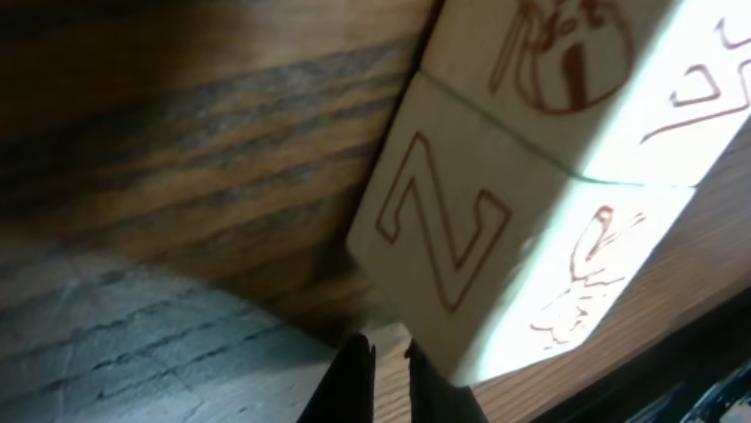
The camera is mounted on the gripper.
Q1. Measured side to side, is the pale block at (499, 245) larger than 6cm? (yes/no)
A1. No.

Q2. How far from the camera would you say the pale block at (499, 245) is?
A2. ~5.5cm.

